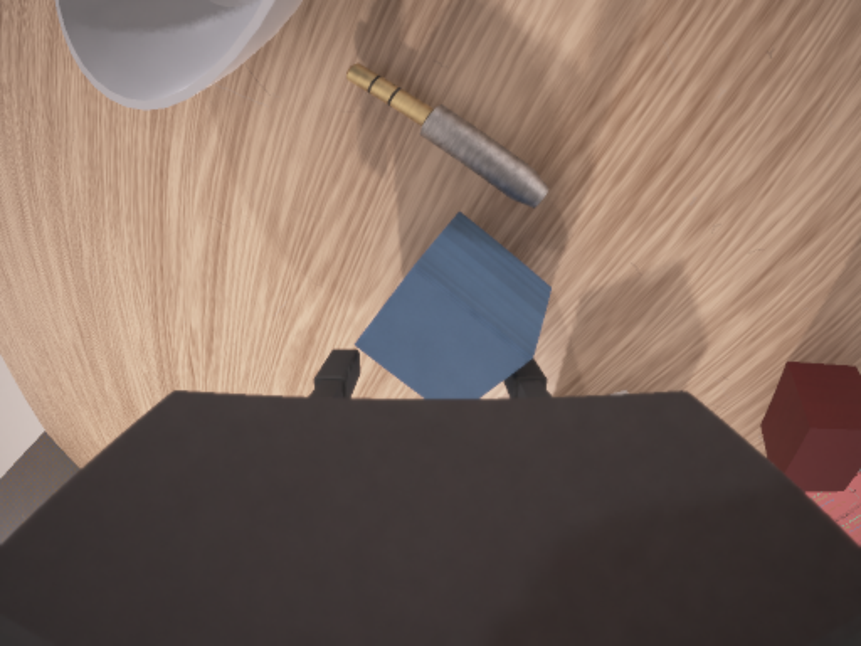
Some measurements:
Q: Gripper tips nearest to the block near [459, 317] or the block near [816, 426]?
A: The block near [459, 317].
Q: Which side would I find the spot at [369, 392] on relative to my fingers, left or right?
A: Left.
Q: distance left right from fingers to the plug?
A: 0.8 cm right.
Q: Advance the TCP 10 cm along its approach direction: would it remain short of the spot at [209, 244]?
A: No.
